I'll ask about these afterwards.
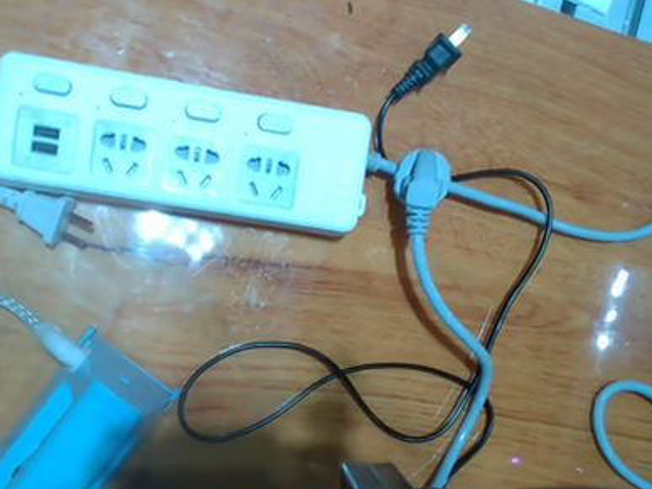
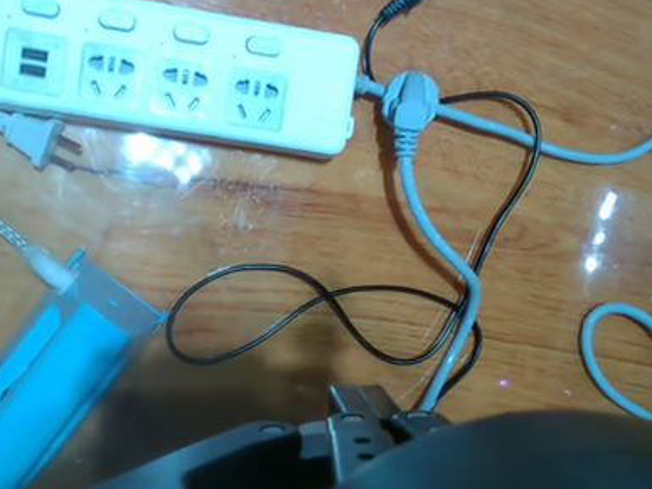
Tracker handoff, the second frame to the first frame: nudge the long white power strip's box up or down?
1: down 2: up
1: down

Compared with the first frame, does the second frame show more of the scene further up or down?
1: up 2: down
2: down

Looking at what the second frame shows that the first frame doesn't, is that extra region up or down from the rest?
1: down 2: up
1: down

